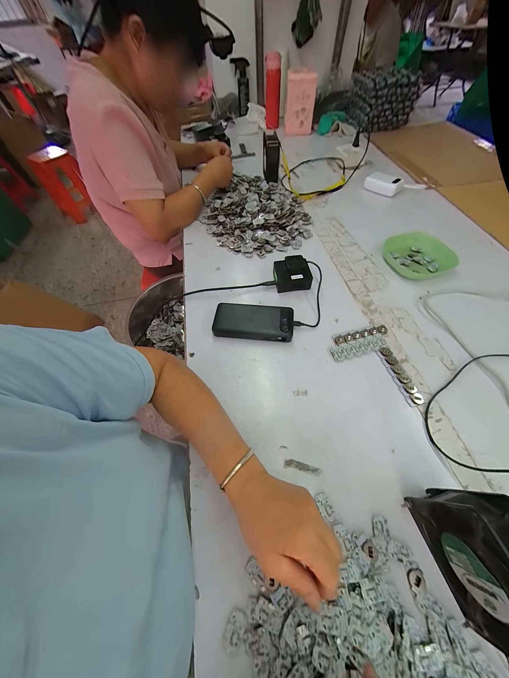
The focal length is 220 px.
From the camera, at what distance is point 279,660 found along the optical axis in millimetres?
218

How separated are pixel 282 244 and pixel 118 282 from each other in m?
1.47

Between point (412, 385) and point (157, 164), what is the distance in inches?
34.10

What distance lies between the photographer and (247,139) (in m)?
1.06

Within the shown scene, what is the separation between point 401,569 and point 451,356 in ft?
1.10

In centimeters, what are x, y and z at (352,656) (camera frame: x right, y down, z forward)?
(9.4, 30.6, 20.9)

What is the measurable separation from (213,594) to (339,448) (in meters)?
0.23

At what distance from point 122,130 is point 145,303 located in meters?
0.57

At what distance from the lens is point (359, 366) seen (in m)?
0.39

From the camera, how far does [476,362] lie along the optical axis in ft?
1.26

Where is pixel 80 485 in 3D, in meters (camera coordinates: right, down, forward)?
(-0.145, 0.122, 0.182)

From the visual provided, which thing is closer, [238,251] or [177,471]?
[177,471]

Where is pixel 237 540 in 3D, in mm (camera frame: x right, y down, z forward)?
(-22, 257, 277)

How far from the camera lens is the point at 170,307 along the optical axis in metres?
0.81

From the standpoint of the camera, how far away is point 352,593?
231 millimetres

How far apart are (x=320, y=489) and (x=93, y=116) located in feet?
3.00

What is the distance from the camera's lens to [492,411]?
34.6cm

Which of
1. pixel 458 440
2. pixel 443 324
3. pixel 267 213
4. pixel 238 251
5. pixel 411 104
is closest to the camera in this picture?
pixel 458 440

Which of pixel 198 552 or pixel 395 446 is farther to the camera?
pixel 395 446

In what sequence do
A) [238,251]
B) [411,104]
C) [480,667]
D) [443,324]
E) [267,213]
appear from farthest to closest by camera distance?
[411,104]
[267,213]
[238,251]
[443,324]
[480,667]

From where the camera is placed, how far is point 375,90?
911 mm

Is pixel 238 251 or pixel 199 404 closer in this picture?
pixel 199 404

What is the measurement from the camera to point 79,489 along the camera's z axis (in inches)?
7.09
